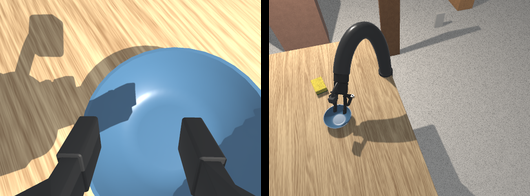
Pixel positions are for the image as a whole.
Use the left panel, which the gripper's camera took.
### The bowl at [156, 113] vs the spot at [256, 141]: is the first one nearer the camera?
No.

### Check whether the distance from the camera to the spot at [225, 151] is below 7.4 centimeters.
No.

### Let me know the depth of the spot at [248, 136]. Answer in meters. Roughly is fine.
I'd say 0.13 meters.

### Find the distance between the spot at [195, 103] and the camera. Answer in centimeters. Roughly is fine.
Its depth is about 16 centimeters.

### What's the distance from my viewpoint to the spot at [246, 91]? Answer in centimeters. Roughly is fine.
Roughly 13 centimeters from the viewpoint.

